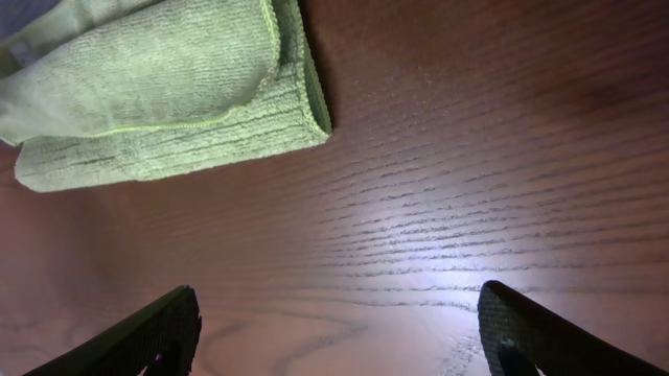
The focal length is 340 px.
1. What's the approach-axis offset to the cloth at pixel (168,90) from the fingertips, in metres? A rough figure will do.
Around 0.13m to go.
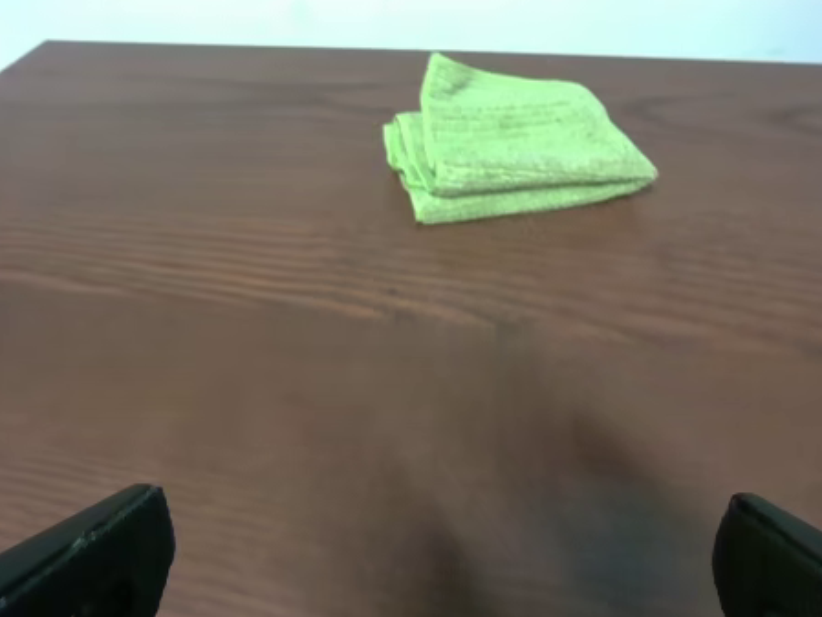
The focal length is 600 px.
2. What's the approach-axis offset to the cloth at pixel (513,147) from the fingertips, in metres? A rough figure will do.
Around 0.32m to go.
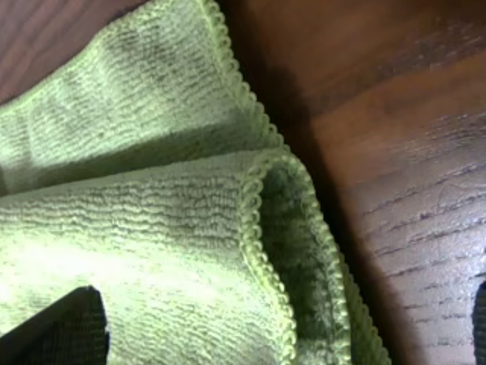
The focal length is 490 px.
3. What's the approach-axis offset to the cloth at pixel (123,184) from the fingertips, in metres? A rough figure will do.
Around 0.04m to go.
